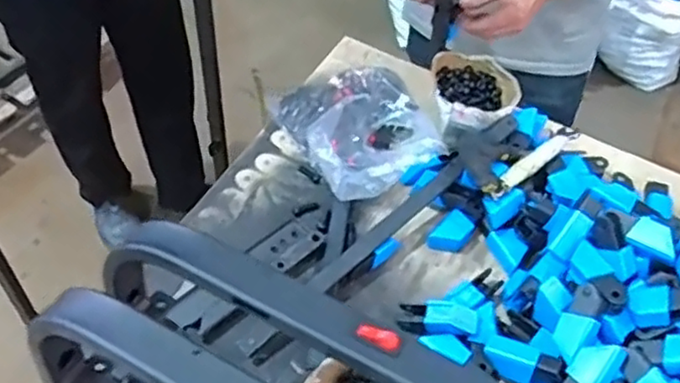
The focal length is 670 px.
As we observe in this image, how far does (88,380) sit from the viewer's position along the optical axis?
48.8 cm

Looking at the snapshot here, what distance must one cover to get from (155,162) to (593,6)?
3.474 feet

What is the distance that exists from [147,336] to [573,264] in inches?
20.35

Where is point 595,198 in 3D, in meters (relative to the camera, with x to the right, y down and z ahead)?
(0.301, 0.008, 0.790)

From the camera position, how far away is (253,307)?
15.74 inches

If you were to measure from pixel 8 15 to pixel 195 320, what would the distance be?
79.7 cm

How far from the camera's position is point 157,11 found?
1.415 m

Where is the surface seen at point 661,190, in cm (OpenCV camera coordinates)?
(43.2, -0.2, 90.2)

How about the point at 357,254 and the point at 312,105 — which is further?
the point at 312,105

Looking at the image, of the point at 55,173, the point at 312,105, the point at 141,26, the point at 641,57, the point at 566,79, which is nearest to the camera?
the point at 312,105

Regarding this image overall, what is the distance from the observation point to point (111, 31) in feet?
4.654

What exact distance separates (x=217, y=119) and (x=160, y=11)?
0.991 feet

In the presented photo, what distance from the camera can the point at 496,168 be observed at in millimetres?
843

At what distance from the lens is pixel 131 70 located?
4.926 ft

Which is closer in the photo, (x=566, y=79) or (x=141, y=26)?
(x=566, y=79)

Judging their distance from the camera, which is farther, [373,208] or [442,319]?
[373,208]

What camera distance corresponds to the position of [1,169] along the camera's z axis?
6.305 feet

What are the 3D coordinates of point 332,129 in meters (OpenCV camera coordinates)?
(-0.010, -0.080, 0.873)

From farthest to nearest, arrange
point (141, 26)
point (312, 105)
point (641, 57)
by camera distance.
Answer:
point (641, 57), point (141, 26), point (312, 105)

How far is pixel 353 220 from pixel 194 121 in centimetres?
89.1

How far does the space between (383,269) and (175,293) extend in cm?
24.3

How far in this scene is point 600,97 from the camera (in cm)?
250.8

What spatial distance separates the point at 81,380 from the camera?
0.485m
